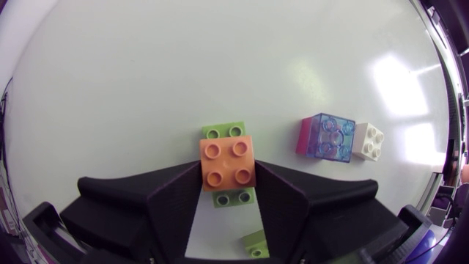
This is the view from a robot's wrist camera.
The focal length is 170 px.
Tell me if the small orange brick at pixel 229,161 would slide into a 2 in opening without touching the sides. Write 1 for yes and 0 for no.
1
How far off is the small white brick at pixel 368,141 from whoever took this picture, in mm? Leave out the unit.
116
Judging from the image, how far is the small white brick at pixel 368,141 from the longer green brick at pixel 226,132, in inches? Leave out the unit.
5.4
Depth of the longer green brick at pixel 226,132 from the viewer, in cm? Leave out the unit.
11.7
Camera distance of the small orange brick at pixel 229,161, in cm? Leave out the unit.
9.8
